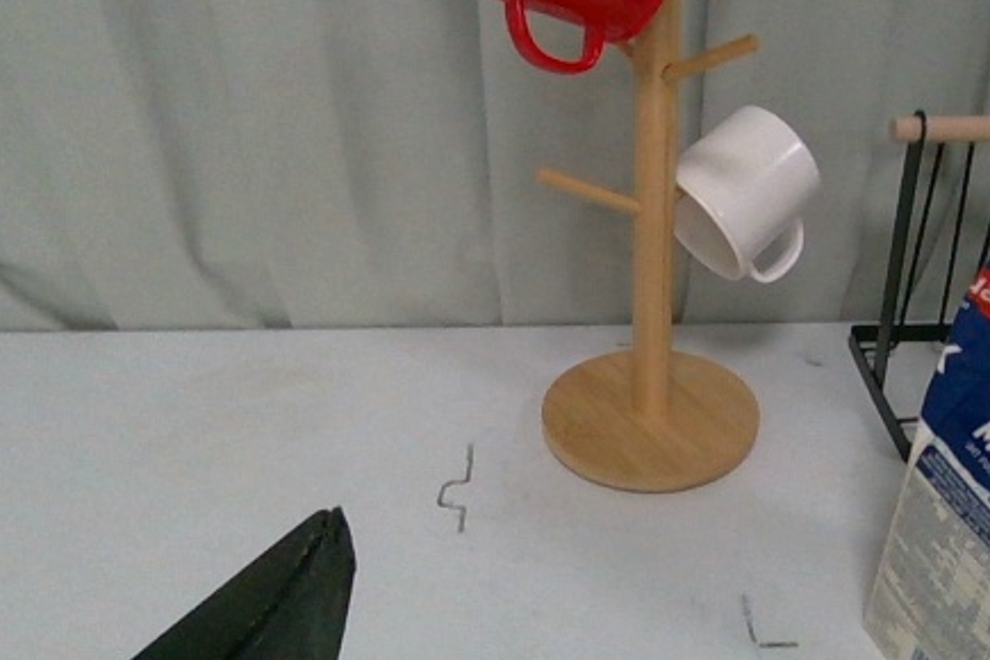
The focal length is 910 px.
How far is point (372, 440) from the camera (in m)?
0.53
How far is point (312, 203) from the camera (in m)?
0.55
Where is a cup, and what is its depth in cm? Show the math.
Position in the image: (747, 178)
Endpoints: (721, 277), (766, 110)
Apparent size = √((766 - 721)² + (277 - 110)²) = 173 px
True size ≈ 9.1 cm
Depth = focal length × true size / apparent size = 910 × 9.1 / 173 = 47.9 cm
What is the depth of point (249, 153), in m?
0.53
